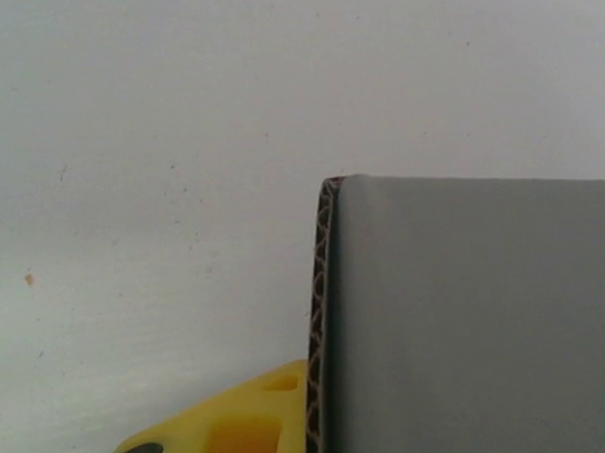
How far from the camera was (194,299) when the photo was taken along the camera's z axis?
0.18m

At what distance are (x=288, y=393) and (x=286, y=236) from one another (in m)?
0.12

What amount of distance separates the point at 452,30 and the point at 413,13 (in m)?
0.02

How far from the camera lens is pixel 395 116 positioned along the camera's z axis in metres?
0.22

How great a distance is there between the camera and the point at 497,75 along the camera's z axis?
251 mm

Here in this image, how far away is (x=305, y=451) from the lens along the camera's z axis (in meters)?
0.06

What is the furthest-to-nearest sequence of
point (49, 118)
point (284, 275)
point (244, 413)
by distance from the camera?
1. point (284, 275)
2. point (49, 118)
3. point (244, 413)

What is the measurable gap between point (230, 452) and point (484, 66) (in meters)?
0.23

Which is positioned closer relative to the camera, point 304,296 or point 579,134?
point 304,296

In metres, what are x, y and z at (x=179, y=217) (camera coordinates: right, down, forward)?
(-0.044, -0.003, 0.185)

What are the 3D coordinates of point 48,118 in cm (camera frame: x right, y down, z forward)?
(-8.6, -3.7, 17.4)

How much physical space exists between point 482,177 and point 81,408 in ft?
0.62

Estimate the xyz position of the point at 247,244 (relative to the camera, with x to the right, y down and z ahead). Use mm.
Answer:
(-21, 7, 193)

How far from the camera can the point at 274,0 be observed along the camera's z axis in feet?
0.69

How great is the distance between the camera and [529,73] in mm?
259

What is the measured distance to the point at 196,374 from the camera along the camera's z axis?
7.11 inches

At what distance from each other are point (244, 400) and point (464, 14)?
23.3cm

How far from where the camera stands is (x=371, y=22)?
0.23 meters

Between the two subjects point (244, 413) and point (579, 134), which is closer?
point (244, 413)

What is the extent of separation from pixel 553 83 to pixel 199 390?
0.763 feet

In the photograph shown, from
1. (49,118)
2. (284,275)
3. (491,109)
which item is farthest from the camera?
(491,109)

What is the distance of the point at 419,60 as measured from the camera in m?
0.23

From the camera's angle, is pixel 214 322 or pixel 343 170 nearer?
pixel 214 322
